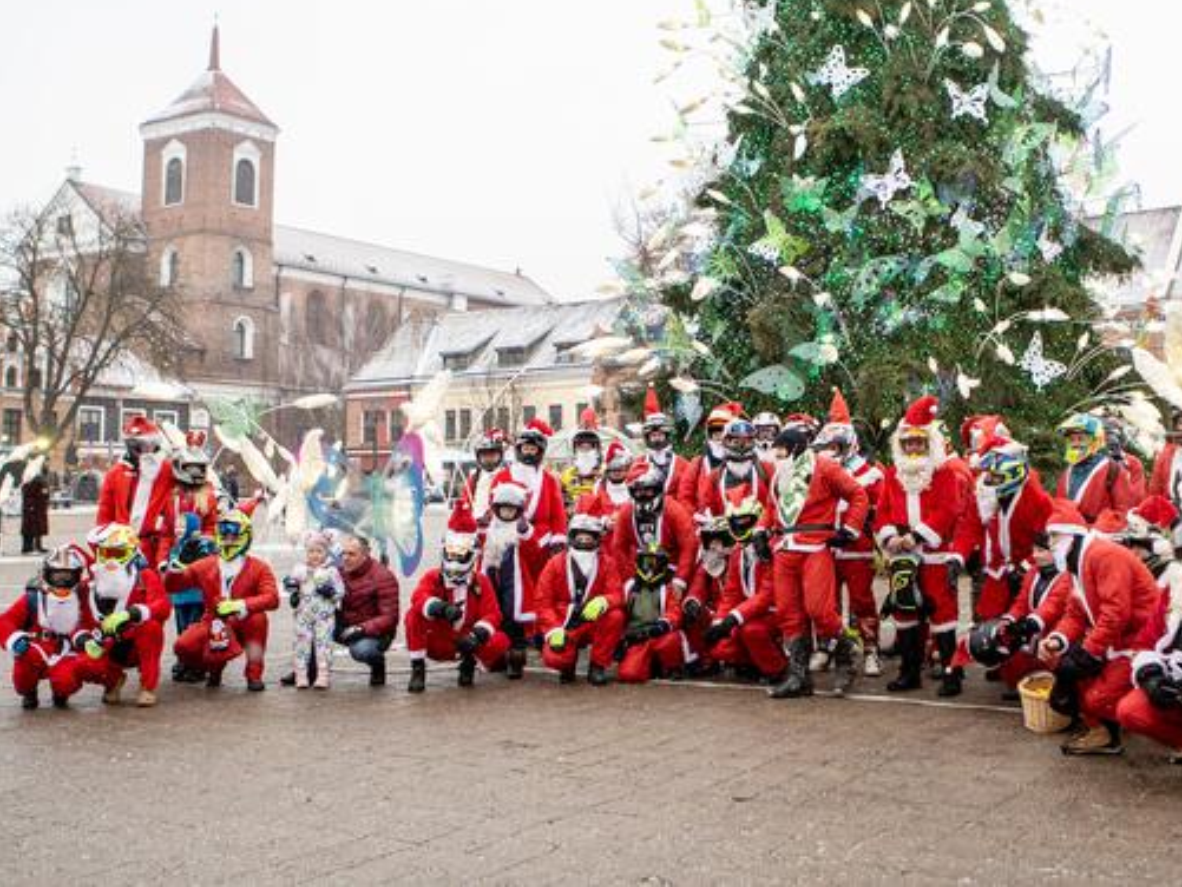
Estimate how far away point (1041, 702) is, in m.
7.566
